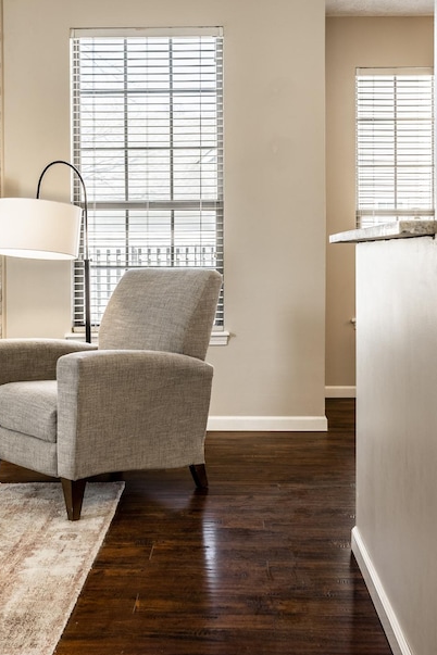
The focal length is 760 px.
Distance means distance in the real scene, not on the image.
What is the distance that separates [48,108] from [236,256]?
149 centimetres

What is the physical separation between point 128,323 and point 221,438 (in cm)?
117

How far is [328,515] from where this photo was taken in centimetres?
314

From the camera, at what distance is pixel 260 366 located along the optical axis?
472 cm

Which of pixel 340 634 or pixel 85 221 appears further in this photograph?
pixel 85 221

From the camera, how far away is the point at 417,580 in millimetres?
1809

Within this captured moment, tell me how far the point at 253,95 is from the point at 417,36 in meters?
1.88

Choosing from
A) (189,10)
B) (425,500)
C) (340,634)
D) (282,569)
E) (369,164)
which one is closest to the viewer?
(425,500)

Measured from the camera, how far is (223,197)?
4678mm

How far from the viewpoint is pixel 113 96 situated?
4.64 meters

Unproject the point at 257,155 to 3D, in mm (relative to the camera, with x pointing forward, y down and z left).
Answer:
(4626, -1060, -238)

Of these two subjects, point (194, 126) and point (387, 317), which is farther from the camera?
point (194, 126)

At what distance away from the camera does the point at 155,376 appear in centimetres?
324

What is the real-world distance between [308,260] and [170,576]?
257 centimetres

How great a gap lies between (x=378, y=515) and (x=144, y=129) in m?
3.11

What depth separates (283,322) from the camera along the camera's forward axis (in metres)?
4.69

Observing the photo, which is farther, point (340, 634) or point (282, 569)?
point (282, 569)

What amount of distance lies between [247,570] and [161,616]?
0.42 m

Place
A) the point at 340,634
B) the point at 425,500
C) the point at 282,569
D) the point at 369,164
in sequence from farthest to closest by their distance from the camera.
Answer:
the point at 369,164
the point at 282,569
the point at 340,634
the point at 425,500

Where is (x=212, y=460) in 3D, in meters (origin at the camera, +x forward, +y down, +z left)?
(4.01, 0.69, 0.03)

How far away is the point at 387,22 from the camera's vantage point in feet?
18.7

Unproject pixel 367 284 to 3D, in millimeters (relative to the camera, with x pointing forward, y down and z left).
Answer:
(2488, -143, -485)

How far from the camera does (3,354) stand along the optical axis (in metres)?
3.53
